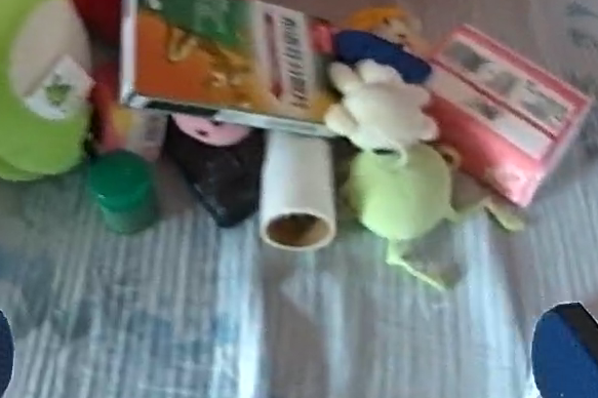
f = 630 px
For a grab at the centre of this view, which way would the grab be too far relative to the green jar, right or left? Right
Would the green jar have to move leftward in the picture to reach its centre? No
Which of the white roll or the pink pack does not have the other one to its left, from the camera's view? The white roll
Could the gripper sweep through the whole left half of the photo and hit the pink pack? No
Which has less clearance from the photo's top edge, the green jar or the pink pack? The pink pack
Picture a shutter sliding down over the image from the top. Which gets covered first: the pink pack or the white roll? The pink pack
